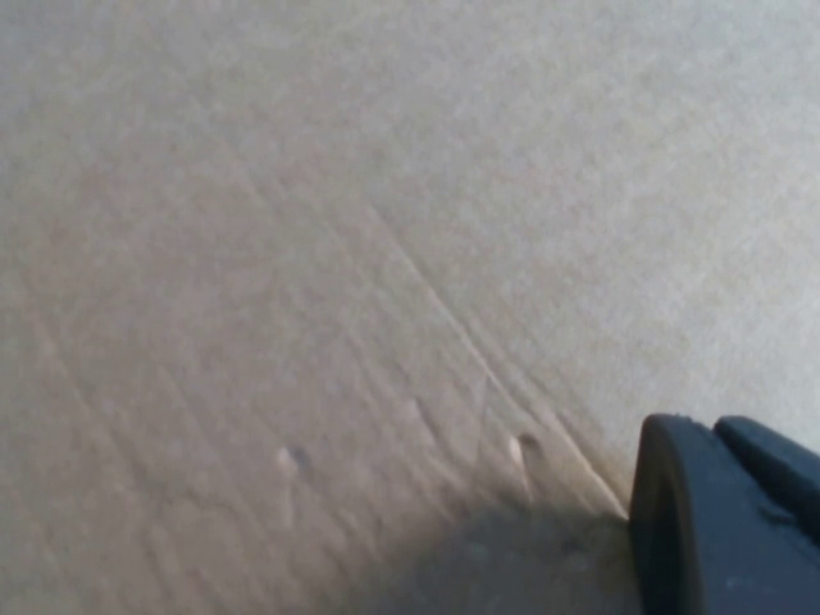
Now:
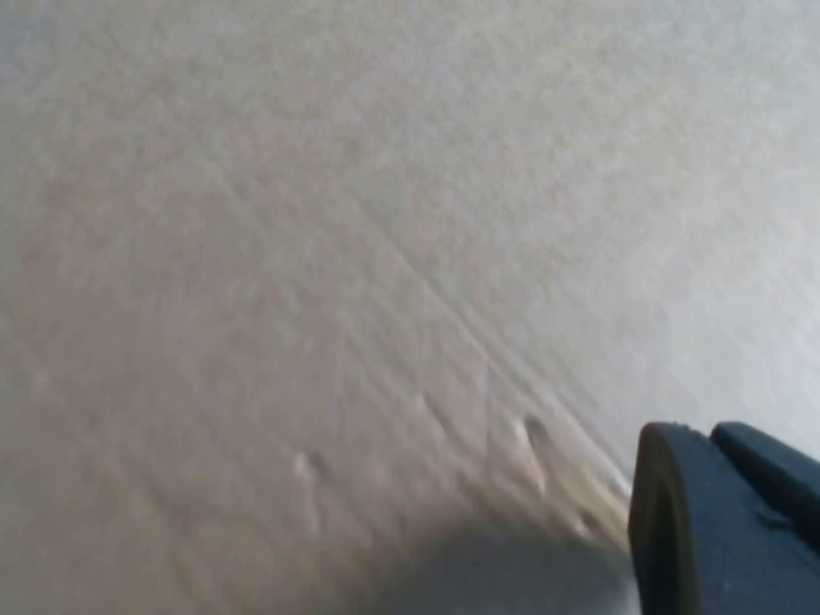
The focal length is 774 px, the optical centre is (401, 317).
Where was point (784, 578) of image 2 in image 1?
on the gripper
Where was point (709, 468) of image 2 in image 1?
on the gripper
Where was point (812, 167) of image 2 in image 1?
out of view
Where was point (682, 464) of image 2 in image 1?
on the gripper
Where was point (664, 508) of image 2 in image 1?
on the gripper
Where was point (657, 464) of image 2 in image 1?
on the gripper
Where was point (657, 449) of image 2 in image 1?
on the gripper
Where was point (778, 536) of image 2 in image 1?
on the gripper
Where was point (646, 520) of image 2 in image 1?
on the gripper
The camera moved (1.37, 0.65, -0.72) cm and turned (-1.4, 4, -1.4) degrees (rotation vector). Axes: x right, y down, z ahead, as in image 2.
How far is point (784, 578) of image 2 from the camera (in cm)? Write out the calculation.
Match in image 1: it moves with the camera, so can't triangulate
Depth ≈ 7.2 cm
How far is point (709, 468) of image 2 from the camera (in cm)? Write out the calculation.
Match in image 1: it moves with the camera, so can't triangulate
Depth ≈ 9.7 cm
